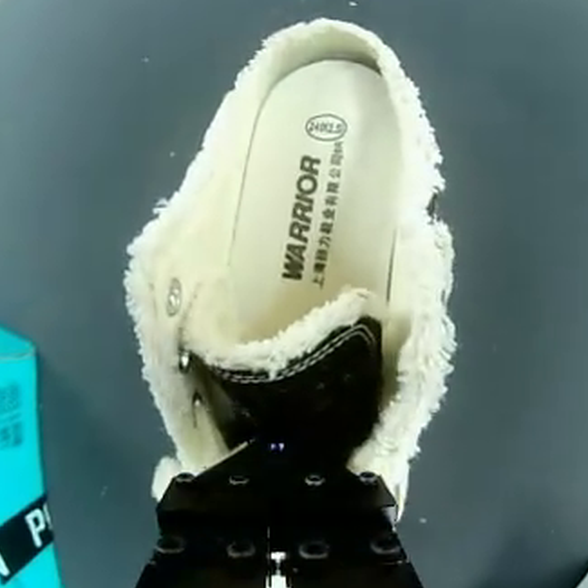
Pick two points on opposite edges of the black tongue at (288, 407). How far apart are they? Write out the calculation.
Physical size ≈ 5.1 cm
Edge pixels: (217, 427), (381, 382)
Apparent size = √((381 - 217)² + (427 - 382)²) = 170 px
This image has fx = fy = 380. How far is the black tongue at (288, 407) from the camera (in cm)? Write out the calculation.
Distance = focal length · physical size / apparent size = 380 · 5.1 / 170 = 11.4 cm
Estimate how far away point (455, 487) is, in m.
0.161
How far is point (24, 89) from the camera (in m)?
0.236
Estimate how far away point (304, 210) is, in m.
0.150
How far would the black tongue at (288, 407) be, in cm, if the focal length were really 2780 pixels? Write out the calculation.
Distance = focal length · physical size / apparent size = 2780 · 5.1 / 170 = 83.4 cm
